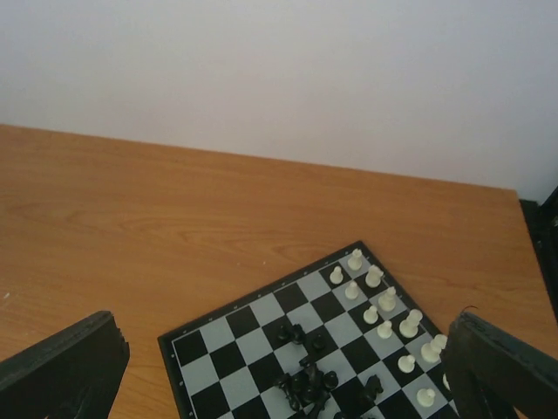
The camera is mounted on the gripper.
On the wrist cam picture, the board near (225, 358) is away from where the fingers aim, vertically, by 23.3 centimetres down.
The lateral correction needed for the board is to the left.
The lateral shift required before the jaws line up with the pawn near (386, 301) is 11.8 centimetres to the right.
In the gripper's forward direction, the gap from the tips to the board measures 18.9 centimetres.
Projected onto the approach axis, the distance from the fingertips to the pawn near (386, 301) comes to 23.9 centimetres.
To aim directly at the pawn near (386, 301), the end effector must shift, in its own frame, down.
